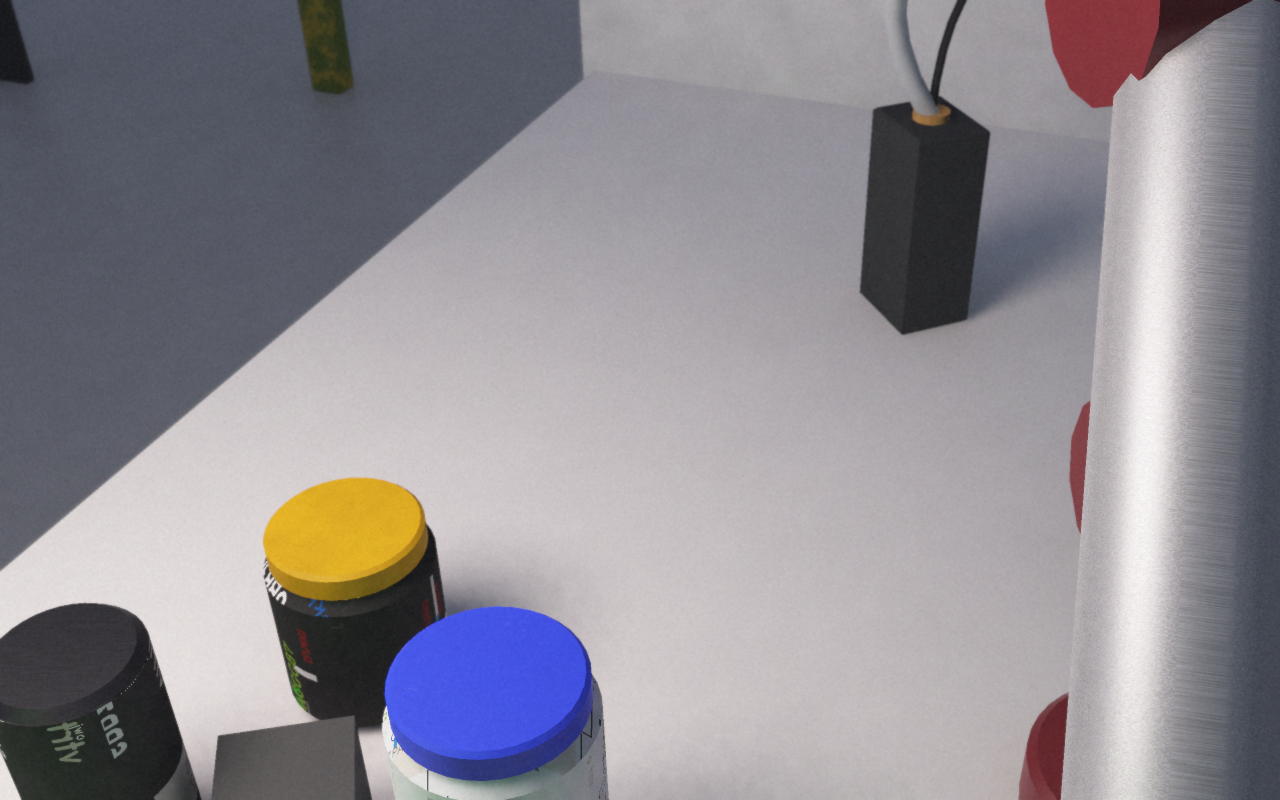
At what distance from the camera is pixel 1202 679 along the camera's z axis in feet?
1.260

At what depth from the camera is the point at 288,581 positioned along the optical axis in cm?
62.2

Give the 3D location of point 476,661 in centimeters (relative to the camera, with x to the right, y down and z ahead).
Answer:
(-6.0, 9.6, 51.1)

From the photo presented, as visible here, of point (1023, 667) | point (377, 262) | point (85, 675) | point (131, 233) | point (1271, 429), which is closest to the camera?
point (1271, 429)

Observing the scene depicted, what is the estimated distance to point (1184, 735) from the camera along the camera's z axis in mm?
381

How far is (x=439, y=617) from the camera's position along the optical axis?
2.183 ft

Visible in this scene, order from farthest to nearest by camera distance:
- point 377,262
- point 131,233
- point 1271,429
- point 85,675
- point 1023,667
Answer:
point 131,233 → point 377,262 → point 1023,667 → point 85,675 → point 1271,429

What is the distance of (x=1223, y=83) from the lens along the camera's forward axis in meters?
0.430

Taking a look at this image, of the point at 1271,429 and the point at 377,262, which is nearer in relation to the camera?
the point at 1271,429

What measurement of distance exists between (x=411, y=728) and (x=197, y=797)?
0.175 m

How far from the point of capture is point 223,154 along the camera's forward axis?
3.200 m

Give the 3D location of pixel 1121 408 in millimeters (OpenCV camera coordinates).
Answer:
(146, 3, 420)

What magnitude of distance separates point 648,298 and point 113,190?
240.7 centimetres

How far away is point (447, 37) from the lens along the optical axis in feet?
12.413

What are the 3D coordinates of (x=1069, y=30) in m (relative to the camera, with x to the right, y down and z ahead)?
(0.152, -0.131, 0.491)

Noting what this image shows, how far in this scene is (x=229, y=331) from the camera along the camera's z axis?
8.399 ft

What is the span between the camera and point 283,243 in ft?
9.304

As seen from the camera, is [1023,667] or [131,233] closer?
[1023,667]

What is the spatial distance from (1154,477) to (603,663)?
1.176 feet

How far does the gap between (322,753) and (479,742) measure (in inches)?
5.30

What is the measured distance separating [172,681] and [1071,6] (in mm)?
524

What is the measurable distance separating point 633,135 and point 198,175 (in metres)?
2.146

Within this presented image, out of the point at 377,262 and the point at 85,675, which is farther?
the point at 377,262
